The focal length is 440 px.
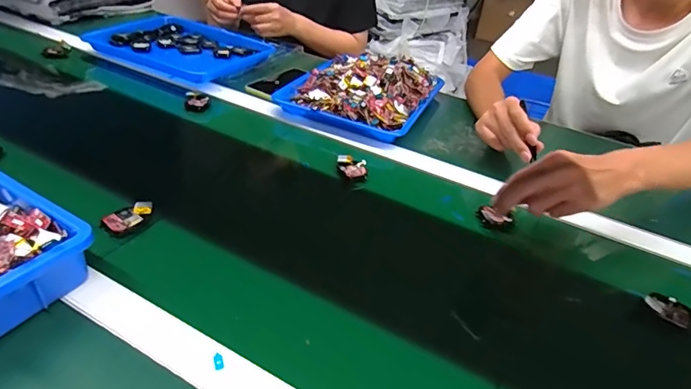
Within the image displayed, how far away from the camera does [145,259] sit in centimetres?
47.8

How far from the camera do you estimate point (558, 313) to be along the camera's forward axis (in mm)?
886

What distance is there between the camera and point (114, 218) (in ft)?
1.64

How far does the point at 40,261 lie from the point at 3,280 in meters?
0.03

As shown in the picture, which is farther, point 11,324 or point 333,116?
point 333,116

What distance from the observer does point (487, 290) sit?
91.4cm

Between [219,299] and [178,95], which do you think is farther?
[178,95]

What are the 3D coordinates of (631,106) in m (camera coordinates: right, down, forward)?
(0.507, -0.156, 0.785)

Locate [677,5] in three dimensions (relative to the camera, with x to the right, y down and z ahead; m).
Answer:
(0.525, -0.298, 0.701)

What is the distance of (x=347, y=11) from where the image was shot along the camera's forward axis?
1085 mm

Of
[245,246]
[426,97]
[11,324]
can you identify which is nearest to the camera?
[11,324]

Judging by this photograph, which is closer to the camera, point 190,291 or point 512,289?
point 190,291

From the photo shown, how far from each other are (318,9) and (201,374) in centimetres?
94.5

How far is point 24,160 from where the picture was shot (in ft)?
3.06

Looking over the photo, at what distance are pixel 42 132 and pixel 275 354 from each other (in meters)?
1.34

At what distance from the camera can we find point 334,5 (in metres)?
1.09

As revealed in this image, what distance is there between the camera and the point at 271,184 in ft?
4.39

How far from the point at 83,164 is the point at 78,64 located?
0.64 metres

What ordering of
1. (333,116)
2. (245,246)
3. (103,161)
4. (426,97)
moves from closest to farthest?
(333,116) → (426,97) → (245,246) → (103,161)

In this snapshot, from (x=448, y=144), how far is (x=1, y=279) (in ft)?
2.00

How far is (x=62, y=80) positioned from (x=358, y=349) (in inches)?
38.88

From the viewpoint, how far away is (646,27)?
738mm

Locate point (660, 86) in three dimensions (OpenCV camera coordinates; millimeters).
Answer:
(535, -184, 752)
